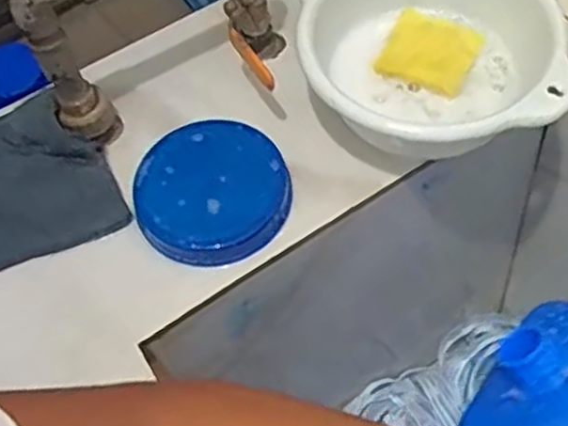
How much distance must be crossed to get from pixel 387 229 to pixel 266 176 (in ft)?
0.415

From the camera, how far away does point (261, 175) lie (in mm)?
576

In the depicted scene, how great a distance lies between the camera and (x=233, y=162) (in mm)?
586

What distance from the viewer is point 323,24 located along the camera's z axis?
0.607 m

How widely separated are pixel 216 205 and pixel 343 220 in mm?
104

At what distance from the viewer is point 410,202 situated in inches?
24.56

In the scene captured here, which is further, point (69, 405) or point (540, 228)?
point (540, 228)

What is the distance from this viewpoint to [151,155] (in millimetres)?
595

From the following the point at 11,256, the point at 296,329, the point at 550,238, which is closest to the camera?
the point at 11,256

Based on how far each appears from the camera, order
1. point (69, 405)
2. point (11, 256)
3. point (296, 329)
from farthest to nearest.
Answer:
point (296, 329), point (11, 256), point (69, 405)

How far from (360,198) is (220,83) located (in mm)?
183

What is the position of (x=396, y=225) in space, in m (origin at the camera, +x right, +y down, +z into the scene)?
(0.098, 0.011, 0.635)

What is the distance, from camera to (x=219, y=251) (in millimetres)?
557

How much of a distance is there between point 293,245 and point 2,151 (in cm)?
26.4

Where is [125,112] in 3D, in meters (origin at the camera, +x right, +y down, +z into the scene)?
(-0.143, -0.091, 0.661)

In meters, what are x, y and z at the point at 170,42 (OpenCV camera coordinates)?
(-0.109, -0.163, 0.695)

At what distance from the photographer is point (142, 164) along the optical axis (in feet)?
1.935

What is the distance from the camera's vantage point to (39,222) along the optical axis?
0.592m

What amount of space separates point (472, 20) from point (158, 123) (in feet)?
0.973

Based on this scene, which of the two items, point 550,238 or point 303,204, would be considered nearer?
point 303,204

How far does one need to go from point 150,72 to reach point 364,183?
240 millimetres

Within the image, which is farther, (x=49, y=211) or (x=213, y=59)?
(x=213, y=59)

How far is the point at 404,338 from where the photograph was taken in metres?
0.804
